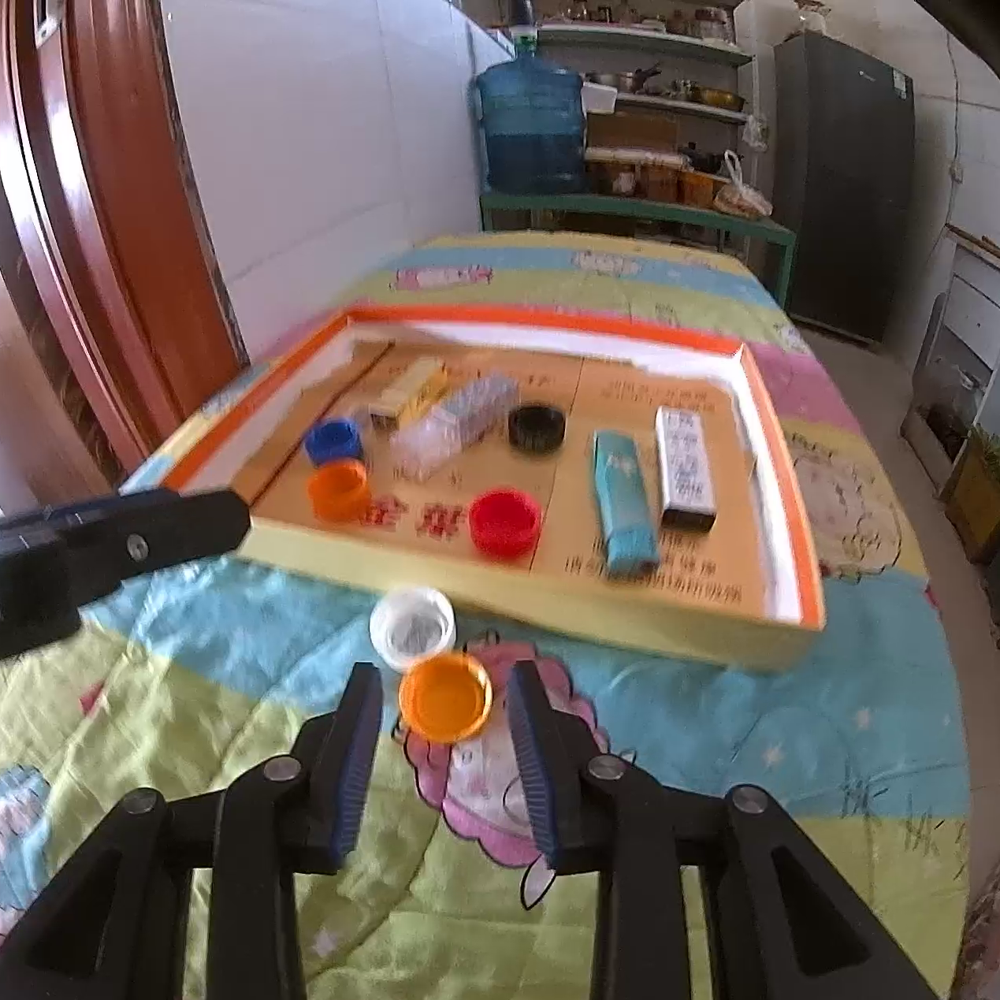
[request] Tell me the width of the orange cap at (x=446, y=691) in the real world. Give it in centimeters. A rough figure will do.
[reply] 3
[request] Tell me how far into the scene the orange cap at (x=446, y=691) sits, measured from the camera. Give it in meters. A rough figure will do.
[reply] 0.16
